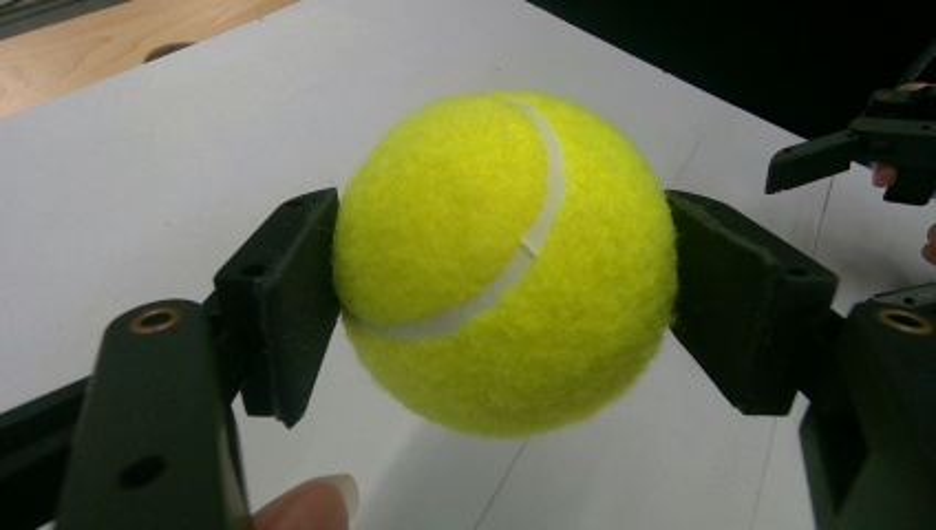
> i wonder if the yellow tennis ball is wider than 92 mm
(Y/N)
N
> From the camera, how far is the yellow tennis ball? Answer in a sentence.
The yellow tennis ball is at a depth of 79 mm.
